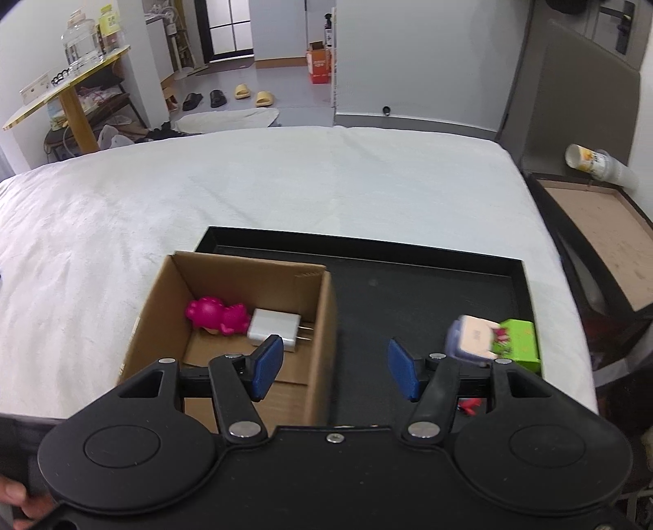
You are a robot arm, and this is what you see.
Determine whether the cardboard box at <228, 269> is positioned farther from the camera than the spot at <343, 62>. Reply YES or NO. NO
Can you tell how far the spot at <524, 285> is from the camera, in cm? About 31.2cm
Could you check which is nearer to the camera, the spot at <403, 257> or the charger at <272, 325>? The charger at <272, 325>
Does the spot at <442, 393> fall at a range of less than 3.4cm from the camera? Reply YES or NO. NO
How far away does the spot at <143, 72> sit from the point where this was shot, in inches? About 47.0in
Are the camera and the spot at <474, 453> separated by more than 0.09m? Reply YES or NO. NO
